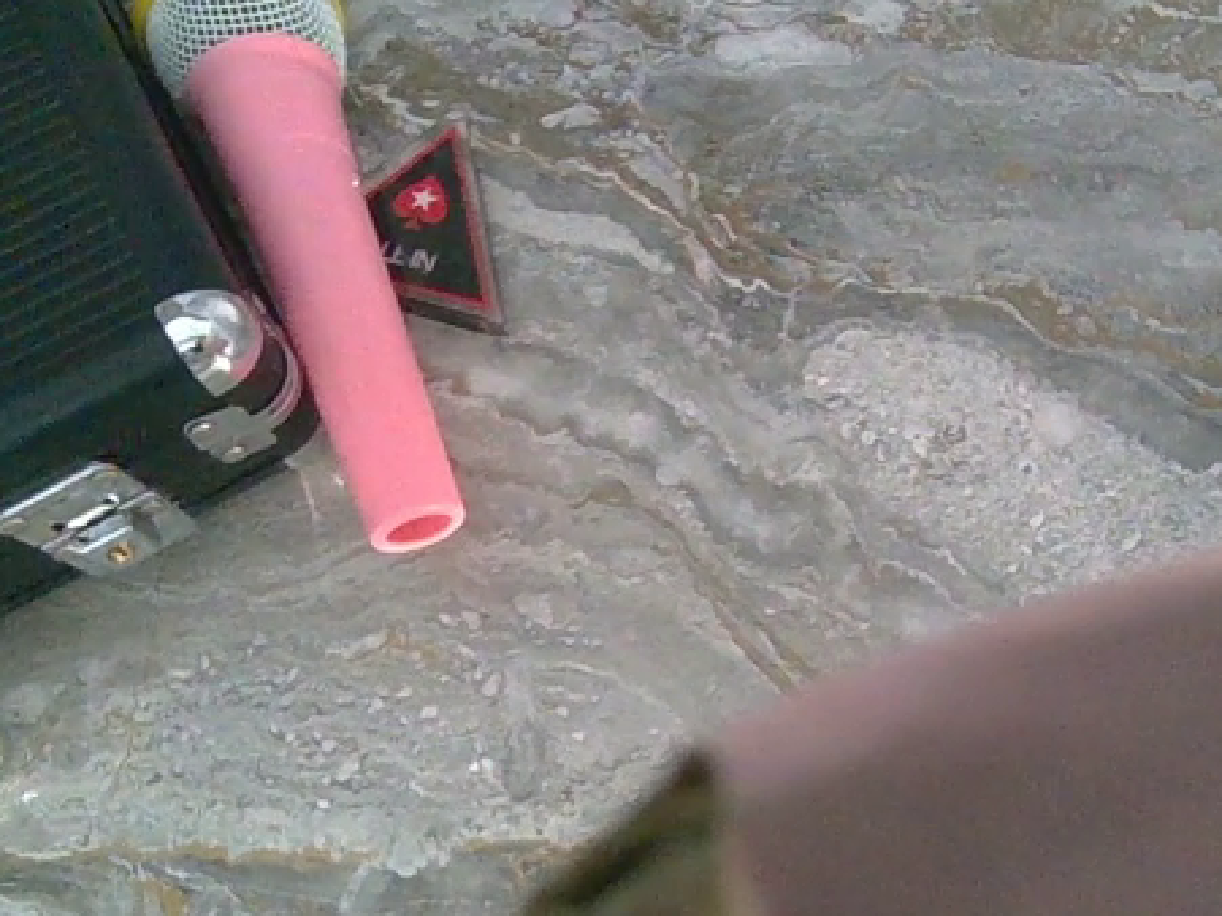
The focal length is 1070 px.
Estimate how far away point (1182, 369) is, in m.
0.270
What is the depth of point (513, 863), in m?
0.240
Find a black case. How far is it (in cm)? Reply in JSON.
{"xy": [36, 413], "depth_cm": 20.9}
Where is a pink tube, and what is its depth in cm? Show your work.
Location: (264, 93)
Endpoints: (242, 37), (449, 535)
Span in pixels = sqrt((449 - 242)^2 + (535 - 37)^2) = 539 px
Real span ≈ 13.4 cm
Depth = focal length * real span / span in pixels = 1070 * 13.4 / 539 = 26.6 cm
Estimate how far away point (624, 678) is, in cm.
25.2
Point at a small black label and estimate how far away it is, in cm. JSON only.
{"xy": [426, 210], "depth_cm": 28.5}
